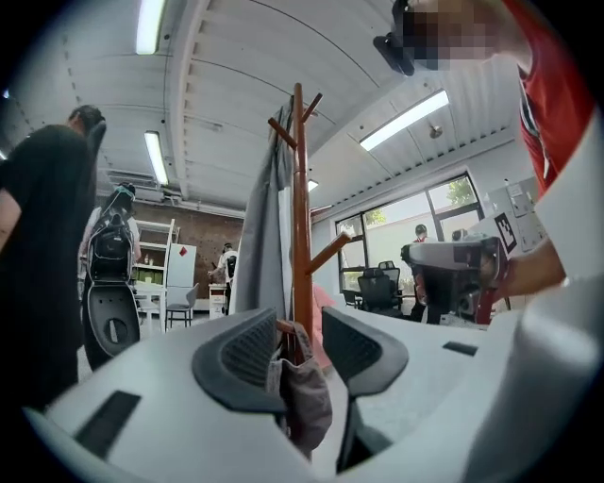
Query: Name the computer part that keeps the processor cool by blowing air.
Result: The fan.
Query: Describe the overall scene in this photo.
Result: A wide, fisheye view shows a bright indoor workspace with a brown coat stand in the middle, behind a pair of dark gripper jaws. Several people are around the room, including one in red at the right and one in black at the left. Office chairs, shelves and windows can be seen in the background.
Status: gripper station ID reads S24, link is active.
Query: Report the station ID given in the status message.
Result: S24
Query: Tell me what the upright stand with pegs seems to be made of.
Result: It looks like wood.
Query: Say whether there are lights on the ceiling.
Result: Yes, there are.
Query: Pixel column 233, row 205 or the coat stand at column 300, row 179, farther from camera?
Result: pixel column 233, row 205
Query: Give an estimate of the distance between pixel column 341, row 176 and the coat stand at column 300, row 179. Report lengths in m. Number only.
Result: 2.88
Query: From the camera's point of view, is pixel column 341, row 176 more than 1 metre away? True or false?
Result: True
